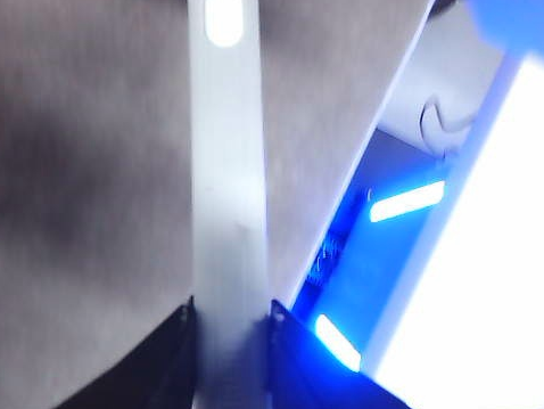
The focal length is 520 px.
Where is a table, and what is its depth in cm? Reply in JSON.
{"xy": [7, 166], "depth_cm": 22.8}
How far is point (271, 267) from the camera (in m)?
0.236
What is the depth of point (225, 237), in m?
0.114
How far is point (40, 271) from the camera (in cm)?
22.7
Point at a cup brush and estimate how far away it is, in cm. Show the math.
Location: (227, 166)
Endpoints: (192, 203), (265, 201)
Size in the image = √((265 − 192)² + (203 − 201)²) = 73 px
Actual size ≈ 1.7 cm
Distance from the camera = focal length × actual size / size in the image = 520 × 1.7 / 73 = 12.1 cm
